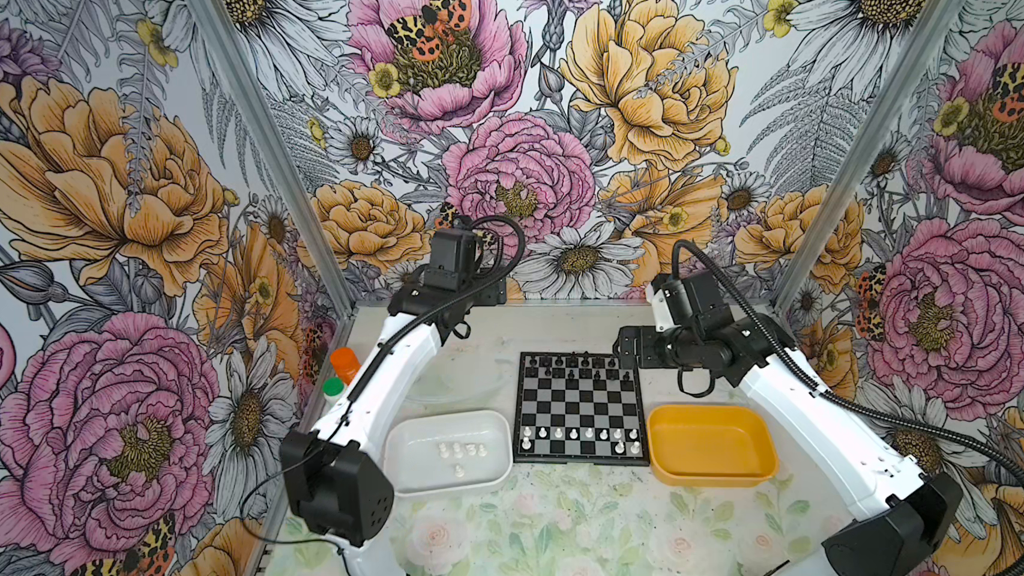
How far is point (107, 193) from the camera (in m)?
0.593
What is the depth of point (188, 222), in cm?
72.7
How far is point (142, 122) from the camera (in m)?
0.644
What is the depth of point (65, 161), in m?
0.542
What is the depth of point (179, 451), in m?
0.706
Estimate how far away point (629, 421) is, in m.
0.993
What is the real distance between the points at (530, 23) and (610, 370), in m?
0.710
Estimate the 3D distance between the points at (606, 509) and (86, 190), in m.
0.911
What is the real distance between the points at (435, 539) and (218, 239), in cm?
65.8
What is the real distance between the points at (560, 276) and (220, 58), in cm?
80.9
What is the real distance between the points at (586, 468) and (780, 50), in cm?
87.0
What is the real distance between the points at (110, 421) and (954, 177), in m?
1.312
